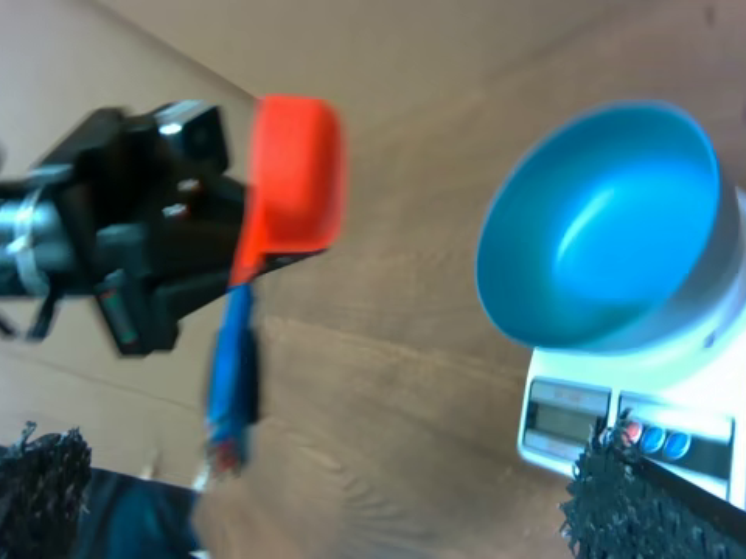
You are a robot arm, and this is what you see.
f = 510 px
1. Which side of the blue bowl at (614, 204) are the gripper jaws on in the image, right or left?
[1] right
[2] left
[2]
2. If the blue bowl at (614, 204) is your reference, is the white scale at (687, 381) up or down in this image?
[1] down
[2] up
[1]
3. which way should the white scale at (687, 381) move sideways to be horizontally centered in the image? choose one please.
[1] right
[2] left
[2]
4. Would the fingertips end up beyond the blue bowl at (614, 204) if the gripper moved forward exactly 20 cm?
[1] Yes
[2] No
[2]
